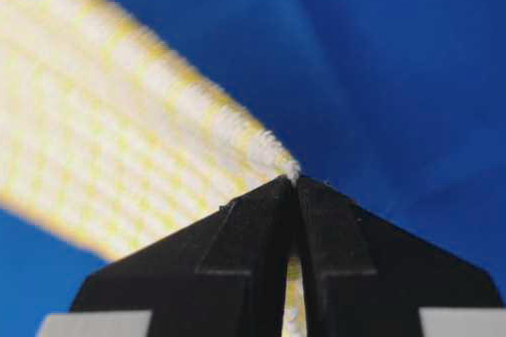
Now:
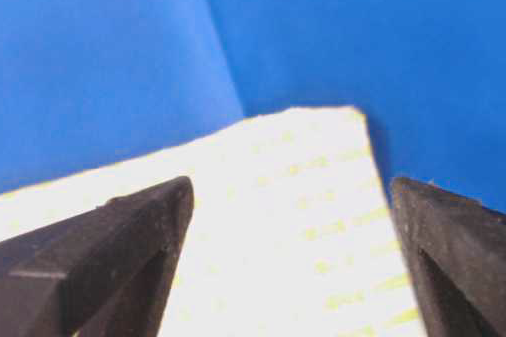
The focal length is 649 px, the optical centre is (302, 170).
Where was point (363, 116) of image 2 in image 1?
out of view
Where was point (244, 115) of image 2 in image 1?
out of view
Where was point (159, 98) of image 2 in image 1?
out of view
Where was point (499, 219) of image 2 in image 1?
on the gripper
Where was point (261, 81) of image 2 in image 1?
out of view
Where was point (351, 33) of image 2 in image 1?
out of view
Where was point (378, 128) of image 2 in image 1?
out of view
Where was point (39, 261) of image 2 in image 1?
on the gripper
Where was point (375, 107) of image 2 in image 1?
out of view
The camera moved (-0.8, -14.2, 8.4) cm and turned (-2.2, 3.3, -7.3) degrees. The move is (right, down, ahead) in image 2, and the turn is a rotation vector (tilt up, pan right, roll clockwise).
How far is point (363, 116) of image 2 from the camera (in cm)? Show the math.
Match in image 1: out of view, so can't triangulate
Depth ≈ 28.2 cm
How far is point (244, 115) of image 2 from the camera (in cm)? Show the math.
Match in image 1: out of view, so can't triangulate
Depth ≈ 28.1 cm
